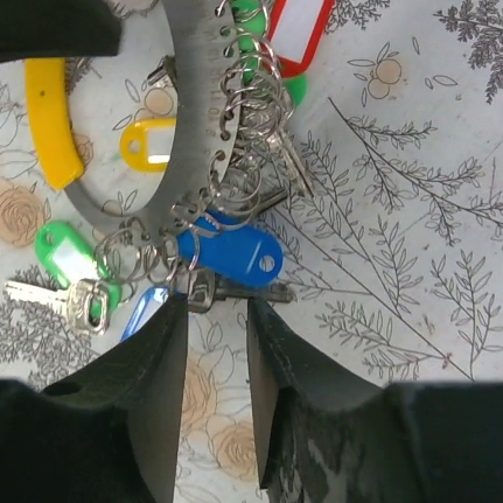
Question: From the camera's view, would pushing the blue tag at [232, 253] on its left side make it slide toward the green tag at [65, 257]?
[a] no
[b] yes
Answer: [a]

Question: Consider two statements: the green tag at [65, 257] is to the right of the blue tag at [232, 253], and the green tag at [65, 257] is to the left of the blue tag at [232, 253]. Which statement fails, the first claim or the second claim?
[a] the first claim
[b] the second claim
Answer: [a]

